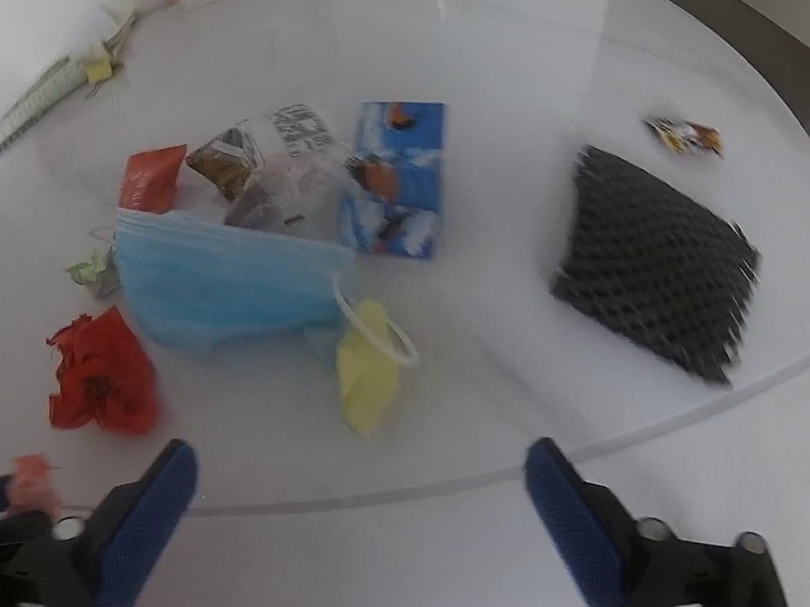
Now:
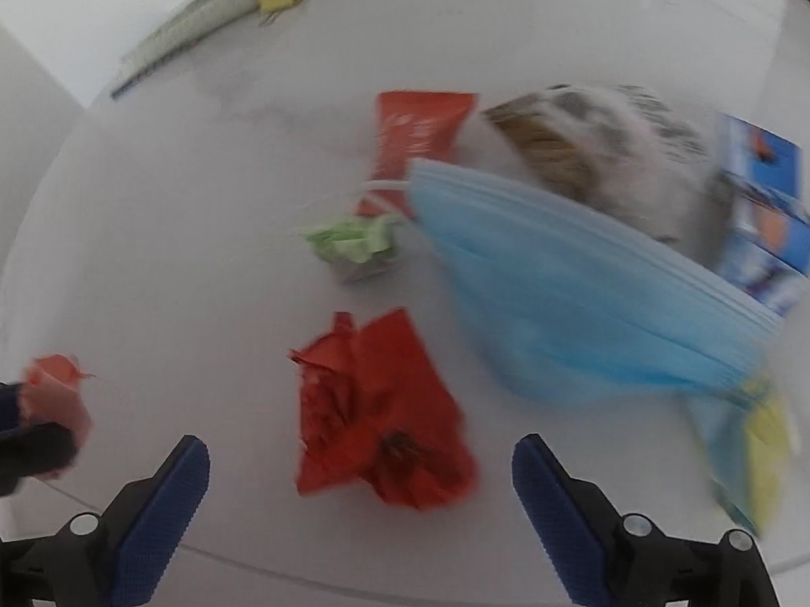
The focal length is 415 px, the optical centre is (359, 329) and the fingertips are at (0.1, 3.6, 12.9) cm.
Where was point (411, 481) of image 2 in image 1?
[107, 410]
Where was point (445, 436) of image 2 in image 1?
[136, 383]
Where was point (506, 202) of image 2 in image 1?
[150, 228]
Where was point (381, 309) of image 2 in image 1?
[105, 308]
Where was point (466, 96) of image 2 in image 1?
[179, 148]
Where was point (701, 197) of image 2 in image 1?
[331, 175]
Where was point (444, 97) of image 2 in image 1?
[165, 152]
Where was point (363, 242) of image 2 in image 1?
[94, 267]
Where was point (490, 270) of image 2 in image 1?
[132, 267]
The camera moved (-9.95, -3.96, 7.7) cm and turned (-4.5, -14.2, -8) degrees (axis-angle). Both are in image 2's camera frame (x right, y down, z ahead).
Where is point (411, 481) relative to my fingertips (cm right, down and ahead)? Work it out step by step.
Same point in image 1: (107, 410)
Lens distortion: too large to triangulate
Depth ≈ 13.0 cm
Right of the camera ≈ 1.7 cm
Down from the camera ≈ 5.0 cm
Offset = (right, down, depth) − fingertips = (1.7, 5.0, 13.0) − (0.1, 3.6, 12.9) = (1.6, 1.4, 0.1) cm
If I closed now, would that point be between the fingertips? maybe
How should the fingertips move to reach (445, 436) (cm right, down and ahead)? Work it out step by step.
Same point in image 1: (136, 383)
Lens distortion: too large to triangulate
Depth ≈ 14.4 cm
Right of the camera ≈ 3.1 cm
Down from the camera ≈ 3.9 cm
Offset = (right, down, depth) − fingertips = (3.1, 3.9, 14.4) − (0.1, 3.6, 12.9) = (3.0, 0.3, 1.5) cm
If I closed now, would that point be between the fingertips? maybe
